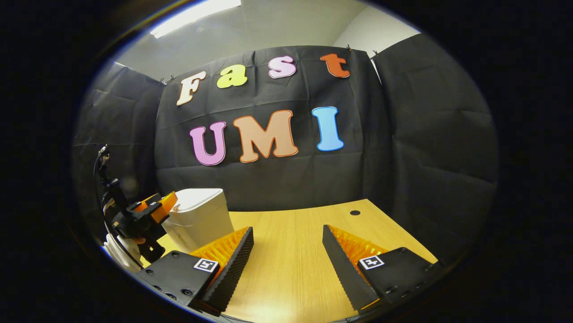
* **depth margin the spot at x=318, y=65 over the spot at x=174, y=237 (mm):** 432
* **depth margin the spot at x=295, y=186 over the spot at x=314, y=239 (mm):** 368
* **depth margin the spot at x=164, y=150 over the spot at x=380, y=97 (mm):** 227
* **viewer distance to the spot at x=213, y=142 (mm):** 899
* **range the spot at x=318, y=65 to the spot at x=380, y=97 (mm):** 511
